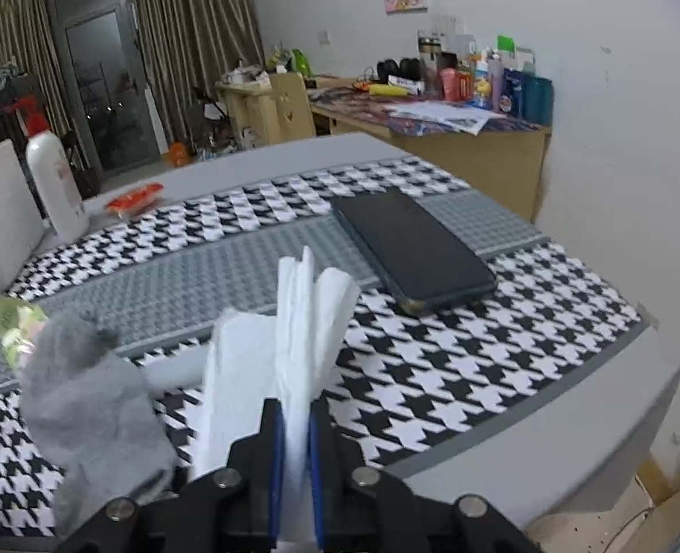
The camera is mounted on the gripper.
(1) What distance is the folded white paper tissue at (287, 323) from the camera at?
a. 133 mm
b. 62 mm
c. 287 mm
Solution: a
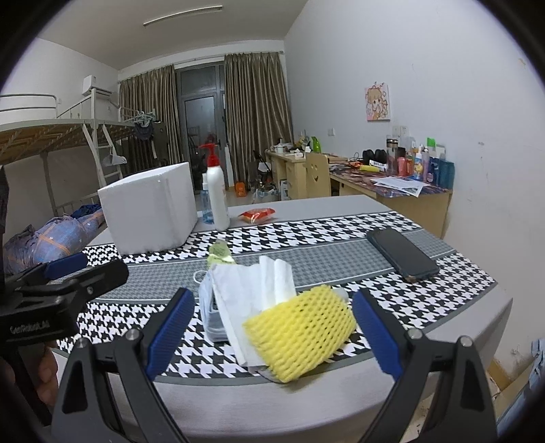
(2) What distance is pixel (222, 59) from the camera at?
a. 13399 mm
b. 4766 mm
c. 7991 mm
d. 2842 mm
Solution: d
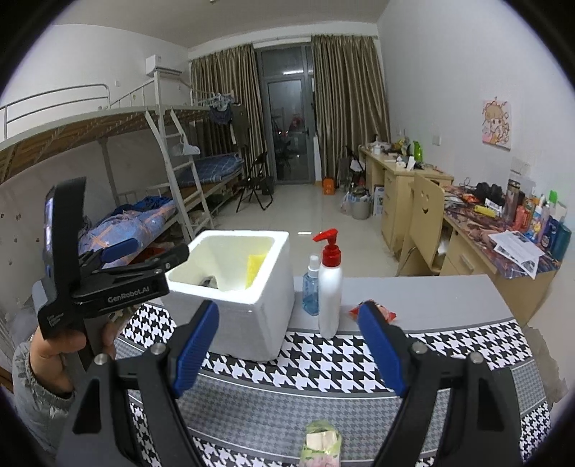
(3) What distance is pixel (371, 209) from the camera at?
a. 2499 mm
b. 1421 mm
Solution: a
